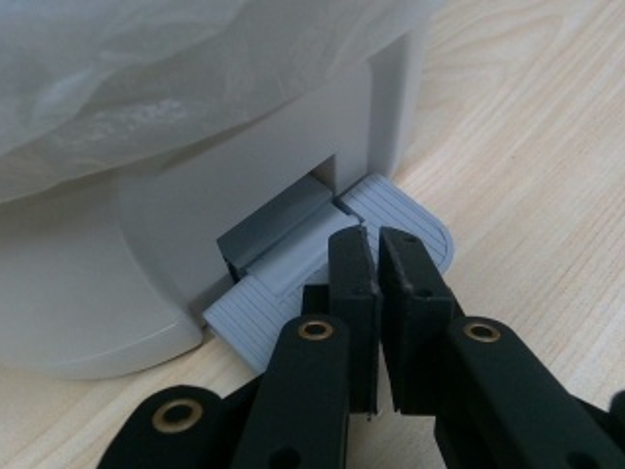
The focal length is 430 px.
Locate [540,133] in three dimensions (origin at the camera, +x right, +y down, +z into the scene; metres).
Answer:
(0.090, -0.040, 0.163)

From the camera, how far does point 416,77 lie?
121 mm

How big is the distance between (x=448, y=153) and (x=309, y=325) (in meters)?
0.115

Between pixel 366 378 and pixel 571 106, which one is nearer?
pixel 366 378

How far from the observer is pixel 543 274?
0.126 m

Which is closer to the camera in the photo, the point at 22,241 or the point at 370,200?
the point at 22,241

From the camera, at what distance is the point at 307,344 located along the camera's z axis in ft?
0.212

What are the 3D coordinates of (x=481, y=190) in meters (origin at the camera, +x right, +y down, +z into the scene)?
(0.061, -0.016, 0.149)

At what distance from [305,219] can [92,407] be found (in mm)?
78

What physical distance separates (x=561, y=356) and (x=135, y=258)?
0.109 meters

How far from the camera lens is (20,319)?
8.4 cm

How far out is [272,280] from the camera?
0.105 metres

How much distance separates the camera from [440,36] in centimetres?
21.3

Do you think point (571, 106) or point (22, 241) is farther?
point (571, 106)

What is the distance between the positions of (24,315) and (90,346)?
20 millimetres

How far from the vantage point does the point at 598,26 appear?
0.205 metres

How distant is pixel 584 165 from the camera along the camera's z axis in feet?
0.495

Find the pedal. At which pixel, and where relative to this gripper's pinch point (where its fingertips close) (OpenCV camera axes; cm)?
[413,219], offset (1.4, -1.2, 1.2)
